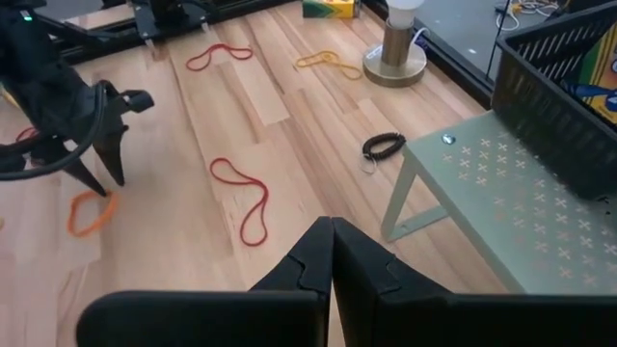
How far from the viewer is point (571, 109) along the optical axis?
0.161 m

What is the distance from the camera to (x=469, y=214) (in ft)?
0.605

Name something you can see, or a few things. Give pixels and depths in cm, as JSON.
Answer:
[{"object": "pale green riser", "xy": [492, 193], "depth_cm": 19.2}]

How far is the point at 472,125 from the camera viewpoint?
0.223 metres

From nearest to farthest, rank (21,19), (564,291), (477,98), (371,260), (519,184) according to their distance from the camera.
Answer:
1. (371,260)
2. (564,291)
3. (519,184)
4. (21,19)
5. (477,98)

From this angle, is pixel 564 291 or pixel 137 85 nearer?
pixel 564 291

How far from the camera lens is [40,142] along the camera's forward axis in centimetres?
31.6

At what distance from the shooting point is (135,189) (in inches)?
15.64

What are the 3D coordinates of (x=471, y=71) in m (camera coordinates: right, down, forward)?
(0.247, -0.153, 0.459)

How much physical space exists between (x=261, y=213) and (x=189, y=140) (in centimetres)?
16.4

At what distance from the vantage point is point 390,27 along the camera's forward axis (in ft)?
1.427

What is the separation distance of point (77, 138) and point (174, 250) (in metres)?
0.155

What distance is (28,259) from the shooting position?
35.0 cm

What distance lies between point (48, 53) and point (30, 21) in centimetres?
2.9

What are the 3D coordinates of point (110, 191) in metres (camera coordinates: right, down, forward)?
(-0.251, 0.021, 0.398)

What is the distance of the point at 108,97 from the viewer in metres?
0.326

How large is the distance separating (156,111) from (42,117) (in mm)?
177

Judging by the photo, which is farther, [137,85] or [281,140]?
[137,85]
